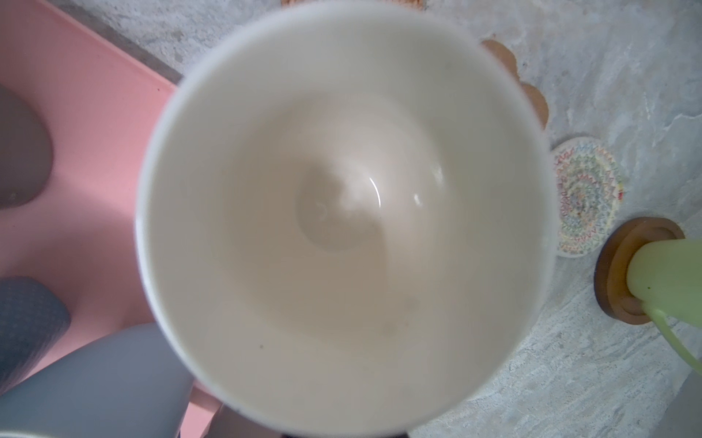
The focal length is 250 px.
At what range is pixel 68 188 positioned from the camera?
0.169 metres

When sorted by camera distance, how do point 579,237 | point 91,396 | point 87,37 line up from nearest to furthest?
point 91,396 < point 87,37 < point 579,237

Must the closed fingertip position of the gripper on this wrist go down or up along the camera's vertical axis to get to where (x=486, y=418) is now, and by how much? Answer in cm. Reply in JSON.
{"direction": "down", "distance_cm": 13.6}

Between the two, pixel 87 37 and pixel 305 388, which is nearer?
pixel 305 388

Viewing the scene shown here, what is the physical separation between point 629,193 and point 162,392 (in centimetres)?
44.0

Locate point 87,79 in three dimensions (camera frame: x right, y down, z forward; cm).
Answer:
(-16.8, -9.6, 16.4)

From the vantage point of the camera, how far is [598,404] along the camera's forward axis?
293mm

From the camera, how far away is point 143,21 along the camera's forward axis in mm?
168

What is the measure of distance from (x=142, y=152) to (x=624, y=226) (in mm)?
452

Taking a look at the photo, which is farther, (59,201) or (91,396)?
(59,201)

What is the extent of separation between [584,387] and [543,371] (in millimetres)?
67

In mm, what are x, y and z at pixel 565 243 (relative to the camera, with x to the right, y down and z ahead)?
(231, 10, 252)

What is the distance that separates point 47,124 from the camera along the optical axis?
0.538 feet

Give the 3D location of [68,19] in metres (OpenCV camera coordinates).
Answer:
(-0.165, -0.122, 0.151)

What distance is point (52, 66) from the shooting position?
0.160 m

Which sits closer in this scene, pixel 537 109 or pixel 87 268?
pixel 87 268

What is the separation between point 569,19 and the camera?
0.730ft

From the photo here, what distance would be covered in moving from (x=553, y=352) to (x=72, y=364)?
40.5 centimetres

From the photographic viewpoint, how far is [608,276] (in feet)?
0.836

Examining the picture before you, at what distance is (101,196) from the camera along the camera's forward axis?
0.173 metres

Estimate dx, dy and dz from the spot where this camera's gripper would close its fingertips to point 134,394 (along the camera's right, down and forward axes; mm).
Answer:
(-107, 27, 32)

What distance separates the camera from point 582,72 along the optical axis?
0.231m

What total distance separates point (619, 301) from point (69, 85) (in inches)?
20.20

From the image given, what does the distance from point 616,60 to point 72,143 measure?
461 mm

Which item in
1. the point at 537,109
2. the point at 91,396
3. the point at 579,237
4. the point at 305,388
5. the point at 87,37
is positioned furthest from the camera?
the point at 579,237

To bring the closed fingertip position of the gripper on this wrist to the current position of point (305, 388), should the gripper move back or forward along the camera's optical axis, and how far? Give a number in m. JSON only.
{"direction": "back", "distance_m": 0.021}

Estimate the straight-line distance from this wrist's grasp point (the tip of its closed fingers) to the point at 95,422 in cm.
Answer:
11.7
